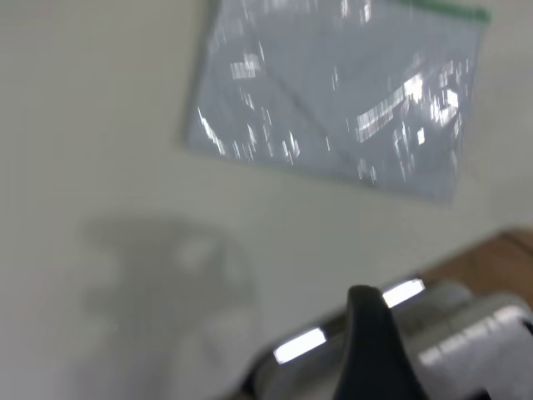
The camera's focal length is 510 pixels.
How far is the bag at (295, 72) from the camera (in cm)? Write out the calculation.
Actual span ≈ 30.9 cm
Edges: (200, 53), (467, 107)
Span in the image = sqrt((467 - 200)^2 + (107 - 53)^2) = 272 px
Distance = focal length * actual span / span in the image = 510 * 30.9 / 272 = 57.9 cm
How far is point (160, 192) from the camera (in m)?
0.53
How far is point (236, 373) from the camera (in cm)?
53.5
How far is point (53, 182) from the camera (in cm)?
50.4
